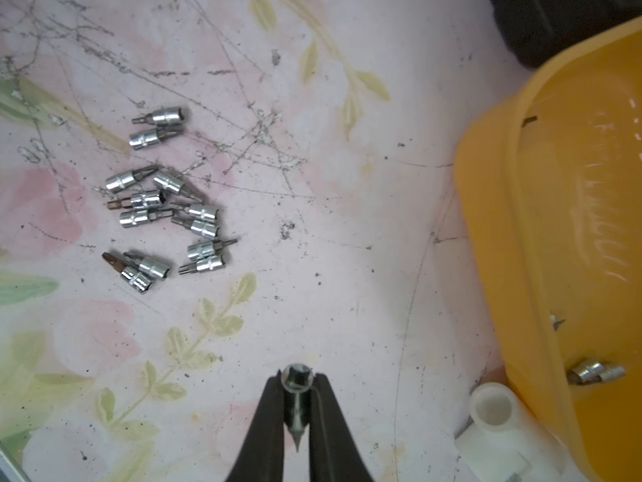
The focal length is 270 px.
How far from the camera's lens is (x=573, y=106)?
20.8 centimetres

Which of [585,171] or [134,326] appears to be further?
[585,171]

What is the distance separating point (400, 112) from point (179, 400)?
10.17 inches

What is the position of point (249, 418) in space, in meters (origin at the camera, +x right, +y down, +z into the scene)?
(-0.057, 0.129, 0.210)

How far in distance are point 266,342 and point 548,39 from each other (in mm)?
257

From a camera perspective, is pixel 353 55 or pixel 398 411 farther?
pixel 398 411

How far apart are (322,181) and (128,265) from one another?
147 mm

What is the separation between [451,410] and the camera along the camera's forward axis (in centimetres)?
23.3

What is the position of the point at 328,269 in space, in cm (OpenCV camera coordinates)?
(0.4, 2.0, 20.4)

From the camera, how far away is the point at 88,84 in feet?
0.538

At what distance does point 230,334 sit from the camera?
199mm

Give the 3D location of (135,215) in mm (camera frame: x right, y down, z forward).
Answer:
(-126, -16, 171)

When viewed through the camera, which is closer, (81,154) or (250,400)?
(81,154)

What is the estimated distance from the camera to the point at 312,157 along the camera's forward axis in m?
0.192

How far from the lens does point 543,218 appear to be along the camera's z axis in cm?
21.8

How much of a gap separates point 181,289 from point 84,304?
71 millimetres

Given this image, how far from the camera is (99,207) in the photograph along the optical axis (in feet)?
0.573

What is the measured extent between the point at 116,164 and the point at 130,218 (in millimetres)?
37

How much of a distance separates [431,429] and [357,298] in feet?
0.397

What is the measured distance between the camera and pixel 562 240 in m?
0.223

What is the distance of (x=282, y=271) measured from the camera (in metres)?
0.199
